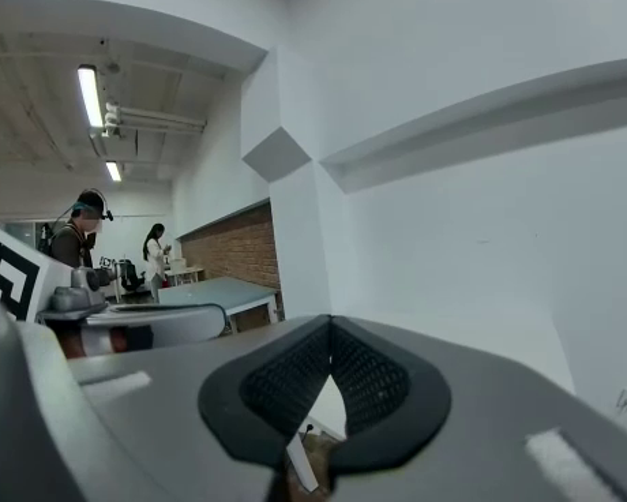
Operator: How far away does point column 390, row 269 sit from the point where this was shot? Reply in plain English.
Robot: That's 842 millimetres.
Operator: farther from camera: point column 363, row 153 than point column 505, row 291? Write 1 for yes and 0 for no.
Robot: 1
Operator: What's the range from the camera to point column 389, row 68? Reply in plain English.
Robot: About 519 millimetres.
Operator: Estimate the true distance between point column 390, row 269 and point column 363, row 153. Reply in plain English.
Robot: approx 512 millimetres
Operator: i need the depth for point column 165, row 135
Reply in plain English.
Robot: 2886 millimetres, roughly.
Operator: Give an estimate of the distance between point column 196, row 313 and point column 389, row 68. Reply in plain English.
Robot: It's about 847 millimetres.
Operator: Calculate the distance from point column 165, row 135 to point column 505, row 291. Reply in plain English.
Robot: roughly 4554 millimetres
